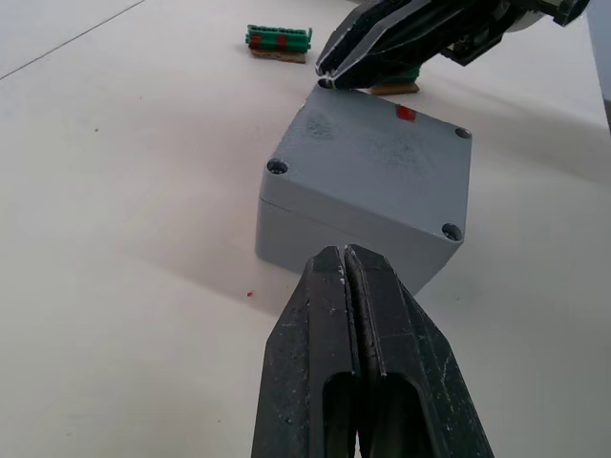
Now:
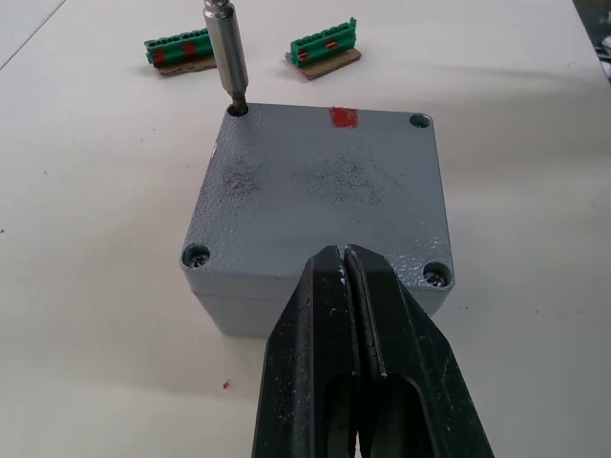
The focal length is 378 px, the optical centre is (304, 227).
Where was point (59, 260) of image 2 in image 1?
[140, 162]
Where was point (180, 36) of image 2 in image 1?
[278, 29]
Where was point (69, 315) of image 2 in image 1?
[139, 204]
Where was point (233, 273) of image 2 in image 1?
[303, 185]
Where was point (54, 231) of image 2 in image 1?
[141, 141]
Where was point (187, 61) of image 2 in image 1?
[276, 51]
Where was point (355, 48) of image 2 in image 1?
[415, 83]
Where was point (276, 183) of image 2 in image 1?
[346, 140]
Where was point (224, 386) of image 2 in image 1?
[248, 295]
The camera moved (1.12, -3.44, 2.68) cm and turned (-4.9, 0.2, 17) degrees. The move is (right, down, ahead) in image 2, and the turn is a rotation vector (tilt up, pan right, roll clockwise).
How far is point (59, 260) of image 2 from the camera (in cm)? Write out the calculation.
Match in image 1: (140, 162)
Lens distortion: small
Without the rotation = (140, 162) rotated by (4.9, -0.2, -17) degrees = (120, 181)
Parallax in y = 181 − 260 = -79 px
Pixels from centre = 181 − 227 = -46 px
Depth = (focal length × move down − pixels from centre × move ahead) / parallax = (378 × (-3.44) − (-46) × 2.68) / (-79) = (-1300.32 − (-123.28)) / (-79) = -1177.04 / (-79) = 14.9 cm
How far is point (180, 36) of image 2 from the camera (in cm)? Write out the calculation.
Match in image 1: (278, 29)
Lens distortion: small
Without the rotation = (278, 29) rotated by (4.9, -0.2, -17) degrees = (211, 4)
Parallax in y = 4 − 36 = -32 px
Pixels from centre = 4 − 227 = -223 px
Depth = (focal length × move down − pixels from centre × move ahead) / parallax = (378 × (-3.44) − (-223) × 2.68) / (-32) = (-1300.32 − (-597.64)) / (-32) = -702.68 / (-32) = 22.0 cm
